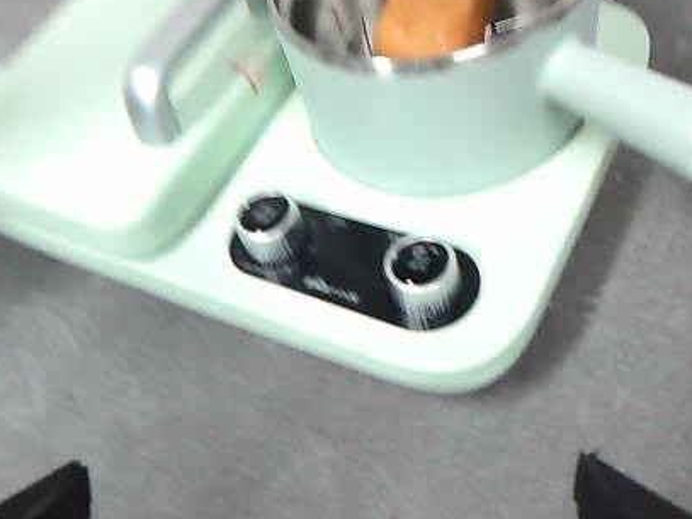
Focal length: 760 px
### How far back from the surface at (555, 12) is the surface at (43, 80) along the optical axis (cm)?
14.0 cm

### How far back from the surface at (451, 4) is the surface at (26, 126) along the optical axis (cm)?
8.6 cm

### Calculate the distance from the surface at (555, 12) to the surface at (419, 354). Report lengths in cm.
15.4 cm

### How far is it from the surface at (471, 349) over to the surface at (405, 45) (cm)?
14.0 cm

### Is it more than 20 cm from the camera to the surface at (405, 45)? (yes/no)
yes

